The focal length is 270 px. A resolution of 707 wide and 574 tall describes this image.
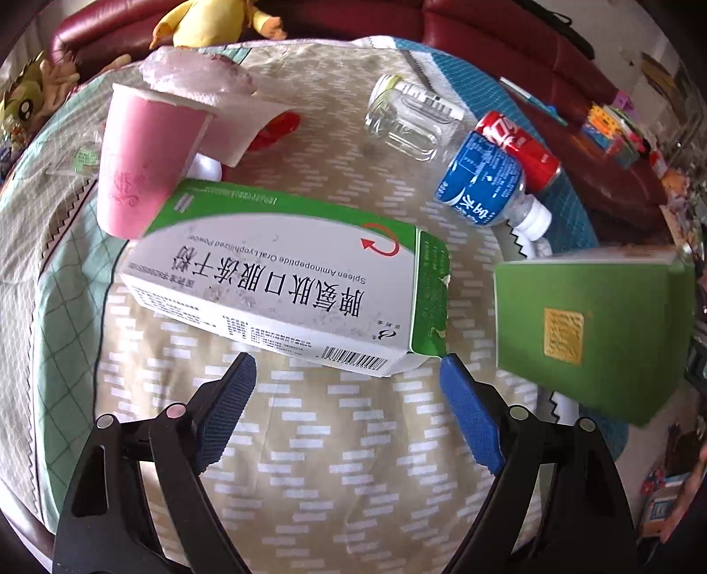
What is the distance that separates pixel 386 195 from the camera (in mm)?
194

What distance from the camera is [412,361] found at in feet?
0.390

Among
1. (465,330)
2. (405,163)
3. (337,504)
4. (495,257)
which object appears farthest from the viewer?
(405,163)

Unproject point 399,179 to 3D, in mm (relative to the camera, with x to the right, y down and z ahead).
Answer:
(44, -88, 205)

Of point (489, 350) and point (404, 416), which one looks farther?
point (489, 350)

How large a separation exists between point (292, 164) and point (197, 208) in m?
0.095

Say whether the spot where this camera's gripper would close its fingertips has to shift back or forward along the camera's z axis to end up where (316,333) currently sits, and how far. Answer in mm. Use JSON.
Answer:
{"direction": "back", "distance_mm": 22}

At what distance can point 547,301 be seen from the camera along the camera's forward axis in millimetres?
100

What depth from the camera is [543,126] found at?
0.565 meters

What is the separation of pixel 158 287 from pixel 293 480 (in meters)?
0.112

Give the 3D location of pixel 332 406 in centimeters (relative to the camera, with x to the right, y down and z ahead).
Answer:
(-0.6, 5.9, 12.6)

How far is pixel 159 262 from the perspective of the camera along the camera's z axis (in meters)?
0.106

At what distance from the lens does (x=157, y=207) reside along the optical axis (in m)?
0.120

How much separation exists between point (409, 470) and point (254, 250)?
136mm

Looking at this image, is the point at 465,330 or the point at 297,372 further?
the point at 465,330

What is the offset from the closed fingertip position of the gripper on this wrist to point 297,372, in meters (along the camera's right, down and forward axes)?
(-0.023, 0.008, 0.000)

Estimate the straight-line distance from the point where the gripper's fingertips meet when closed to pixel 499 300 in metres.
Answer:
0.091

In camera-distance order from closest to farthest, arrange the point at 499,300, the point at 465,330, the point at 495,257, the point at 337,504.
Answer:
the point at 337,504
the point at 499,300
the point at 465,330
the point at 495,257

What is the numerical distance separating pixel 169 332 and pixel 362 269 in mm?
108

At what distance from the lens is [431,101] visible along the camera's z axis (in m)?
0.199

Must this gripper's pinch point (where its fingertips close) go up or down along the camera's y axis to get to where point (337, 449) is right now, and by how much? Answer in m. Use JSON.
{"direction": "down", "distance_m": 0.045}

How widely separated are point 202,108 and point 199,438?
142 mm

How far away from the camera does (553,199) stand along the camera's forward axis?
0.237m

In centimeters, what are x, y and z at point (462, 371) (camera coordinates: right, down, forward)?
(4.6, 3.3, 9.6)

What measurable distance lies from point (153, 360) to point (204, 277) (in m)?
0.060

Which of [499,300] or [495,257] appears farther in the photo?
[495,257]

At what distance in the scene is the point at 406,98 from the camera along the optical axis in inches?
7.93
